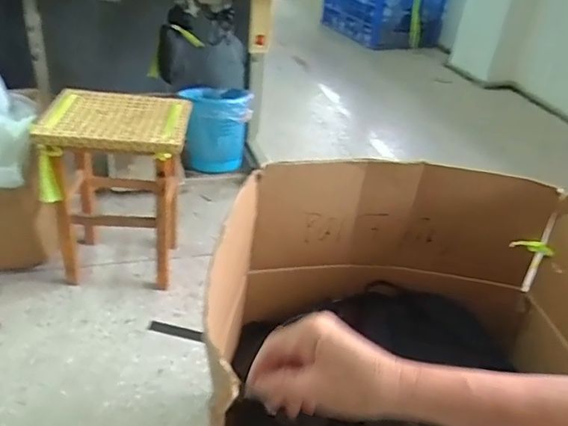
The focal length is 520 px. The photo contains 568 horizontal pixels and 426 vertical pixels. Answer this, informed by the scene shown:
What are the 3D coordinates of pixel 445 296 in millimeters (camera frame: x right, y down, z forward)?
(346, 179, 1119)

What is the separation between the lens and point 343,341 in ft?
1.225

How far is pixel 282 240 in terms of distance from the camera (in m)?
1.033

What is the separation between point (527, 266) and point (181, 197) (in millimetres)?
1239

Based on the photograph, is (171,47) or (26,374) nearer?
(26,374)

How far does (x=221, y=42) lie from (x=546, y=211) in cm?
152.2

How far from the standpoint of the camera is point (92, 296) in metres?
1.474

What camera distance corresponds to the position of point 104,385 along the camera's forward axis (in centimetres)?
123.4

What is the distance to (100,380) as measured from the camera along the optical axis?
1.243 m

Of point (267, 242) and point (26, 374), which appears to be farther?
point (26, 374)

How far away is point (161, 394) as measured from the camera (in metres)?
1.225

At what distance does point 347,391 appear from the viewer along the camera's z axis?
0.363 metres

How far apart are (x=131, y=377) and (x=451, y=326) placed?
0.758 metres

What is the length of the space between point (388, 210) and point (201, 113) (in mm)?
1130

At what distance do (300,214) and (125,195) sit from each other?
105.7 centimetres

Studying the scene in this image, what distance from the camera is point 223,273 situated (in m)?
1.019

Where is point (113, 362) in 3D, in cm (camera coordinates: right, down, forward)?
(-42.1, 37.1, 128.8)

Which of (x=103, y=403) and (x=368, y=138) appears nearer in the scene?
(x=103, y=403)

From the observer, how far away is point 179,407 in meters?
1.189

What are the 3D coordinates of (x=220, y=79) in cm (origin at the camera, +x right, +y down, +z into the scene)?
(-25.0, -52.2, 203.5)

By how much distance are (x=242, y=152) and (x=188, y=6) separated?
0.636 metres

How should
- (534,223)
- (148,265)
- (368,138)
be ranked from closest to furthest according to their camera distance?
(534,223), (148,265), (368,138)

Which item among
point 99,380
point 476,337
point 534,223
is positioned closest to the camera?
point 534,223
